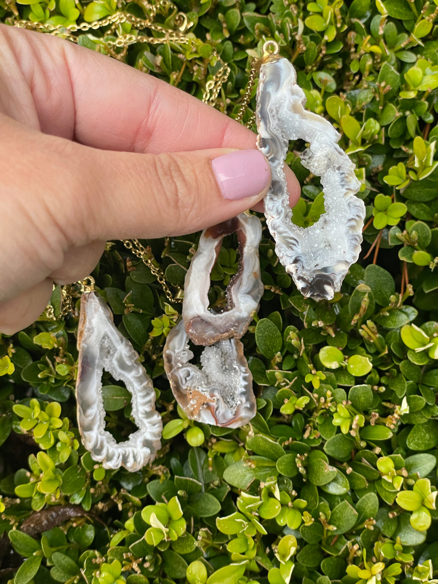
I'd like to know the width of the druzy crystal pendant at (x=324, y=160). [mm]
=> 25 mm
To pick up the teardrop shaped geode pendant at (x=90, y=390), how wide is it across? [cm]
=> 2.3 cm
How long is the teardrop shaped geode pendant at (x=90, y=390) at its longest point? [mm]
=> 56 mm
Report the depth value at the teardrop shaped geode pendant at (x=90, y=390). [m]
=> 0.177 m
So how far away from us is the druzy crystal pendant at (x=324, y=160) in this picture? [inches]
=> 6.4 in
